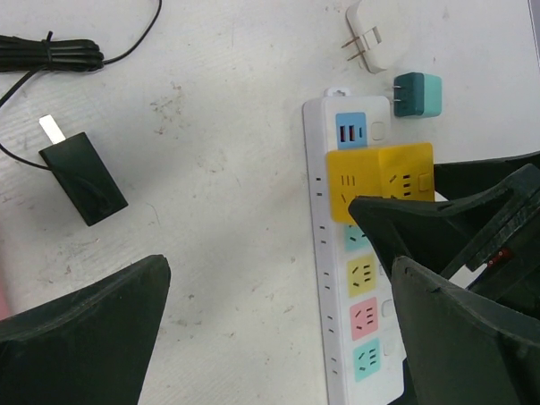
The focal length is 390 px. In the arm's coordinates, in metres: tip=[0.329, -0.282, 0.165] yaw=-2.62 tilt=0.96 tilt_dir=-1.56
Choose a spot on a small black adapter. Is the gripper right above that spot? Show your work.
Small black adapter: at (71, 156)
Going straight down, the gripper lands at: (163, 227)
Offset right in the picture ≈ -0.059 m
Offset up in the picture ≈ 0.046 m
Picture right, in the arm's axes = (cos(yaw), sin(yaw)) = (cos(-2.62), sin(-2.62)) = (-0.867, -0.498)
Picture up, in the arm's axes = (-sin(yaw), cos(yaw)) = (0.498, -0.867)
Move = offset right * picture right + offset up * picture up = -0.059 * (-0.867, -0.498) + 0.046 * (0.498, -0.867) = (0.074, -0.011) m
Goal = tip + move = (0.329, -0.282) + (0.074, -0.011) = (0.403, -0.293) m
Length of the move = sqrt(0.074^2 + (-0.011)^2) = 0.075 m
Lined up (within 0.02 m)? 0.075 >= 0.02, so no
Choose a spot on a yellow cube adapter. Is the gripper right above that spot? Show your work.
Yellow cube adapter: at (387, 172)
Going straight down, the gripper lands at: (163, 227)
Offset right in the picture ≈ 0.130 m
Offset up in the picture ≈ 0.039 m
Picture right, in the arm's axes = (cos(yaw), sin(yaw)) = (cos(-2.62), sin(-2.62)) = (-0.867, -0.498)
Picture up, in the arm's axes = (-sin(yaw), cos(yaw)) = (0.498, -0.867)
Move = offset right * picture right + offset up * picture up = 0.130 * (-0.867, -0.498) + 0.039 * (0.498, -0.867) = (-0.093, -0.099) m
Goal = tip + move = (0.329, -0.282) + (-0.093, -0.099) = (0.236, -0.381) m
Length of the move = sqrt((-0.093)^2 + (-0.099)^2) = 0.136 m
Lined up (within 0.02 m)? 0.136 >= 0.02, so no
